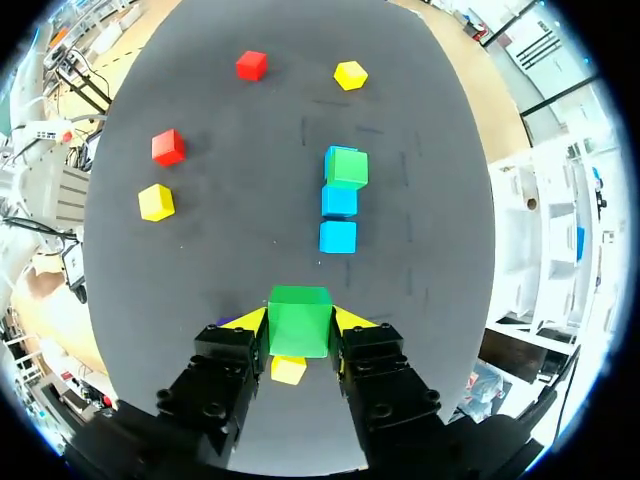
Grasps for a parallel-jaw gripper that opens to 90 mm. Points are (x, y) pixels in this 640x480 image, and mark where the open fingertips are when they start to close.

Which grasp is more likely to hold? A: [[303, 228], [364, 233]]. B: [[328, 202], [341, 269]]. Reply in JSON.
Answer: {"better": "A", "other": "blocked"}

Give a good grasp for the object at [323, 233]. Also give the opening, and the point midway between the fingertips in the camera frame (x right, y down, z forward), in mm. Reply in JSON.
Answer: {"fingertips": [[310, 237], [358, 238]], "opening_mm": 53, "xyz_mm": [30, 5, 220]}

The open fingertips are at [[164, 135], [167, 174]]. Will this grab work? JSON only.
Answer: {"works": true}

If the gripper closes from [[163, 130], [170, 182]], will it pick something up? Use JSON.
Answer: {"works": true}

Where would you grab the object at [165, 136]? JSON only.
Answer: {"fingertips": [[176, 178], [178, 123]]}

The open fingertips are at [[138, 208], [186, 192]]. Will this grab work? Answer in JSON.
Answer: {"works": true}

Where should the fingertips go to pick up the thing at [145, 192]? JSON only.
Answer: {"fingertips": [[160, 239], [166, 171]]}

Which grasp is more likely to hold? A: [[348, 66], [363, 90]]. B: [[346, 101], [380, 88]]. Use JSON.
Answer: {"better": "A", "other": "misses"}

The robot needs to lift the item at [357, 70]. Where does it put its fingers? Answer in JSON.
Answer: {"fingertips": [[330, 67], [368, 90]]}

